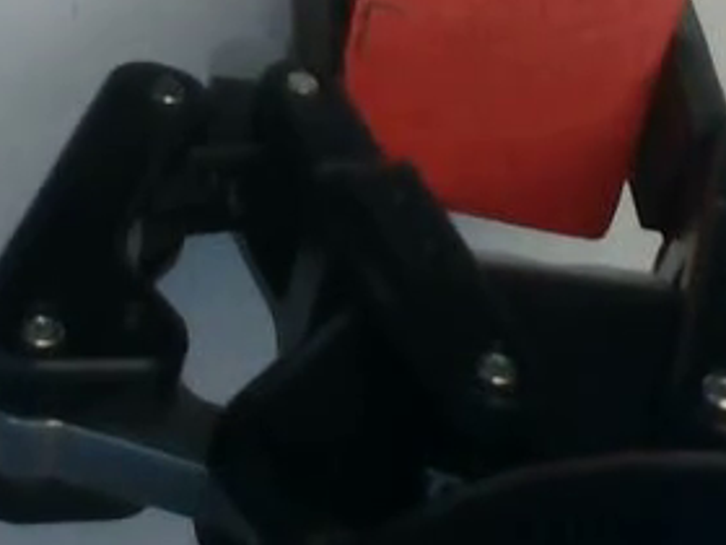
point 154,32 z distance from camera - 30.9 centimeters
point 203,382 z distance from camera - 33.9 centimeters
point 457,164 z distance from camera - 21.7 centimeters
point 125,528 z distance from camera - 34.7 centimeters
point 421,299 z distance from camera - 15.0 centimeters
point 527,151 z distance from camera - 21.7 centimeters
